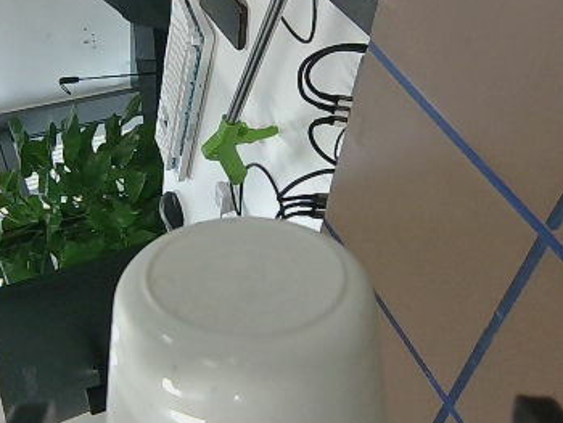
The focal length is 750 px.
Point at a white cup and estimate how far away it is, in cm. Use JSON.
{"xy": [246, 412], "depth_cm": 13.9}
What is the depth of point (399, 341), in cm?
74.2
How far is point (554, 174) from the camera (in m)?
0.50
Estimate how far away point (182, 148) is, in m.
1.47
